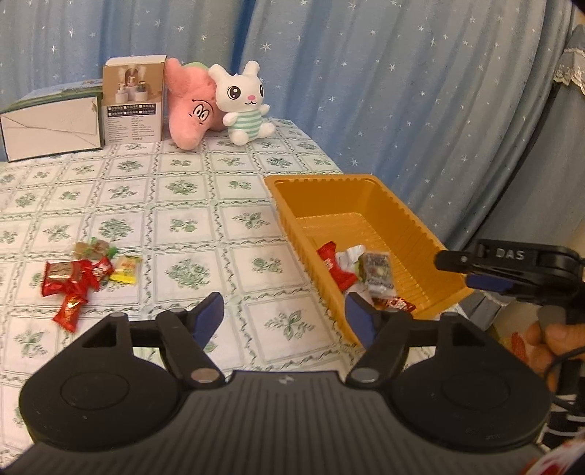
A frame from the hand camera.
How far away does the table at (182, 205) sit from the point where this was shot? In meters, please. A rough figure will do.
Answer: The table at (182, 205) sits about 0.40 meters away.
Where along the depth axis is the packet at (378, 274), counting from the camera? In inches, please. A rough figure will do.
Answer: I'd say 13 inches.
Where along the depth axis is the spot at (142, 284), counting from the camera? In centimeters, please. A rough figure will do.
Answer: The spot at (142, 284) sits about 28 centimeters away.
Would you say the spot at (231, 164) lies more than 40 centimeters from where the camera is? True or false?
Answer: true
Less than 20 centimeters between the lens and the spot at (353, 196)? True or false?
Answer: false
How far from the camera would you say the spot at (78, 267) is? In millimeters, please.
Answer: Its depth is about 247 millimeters.
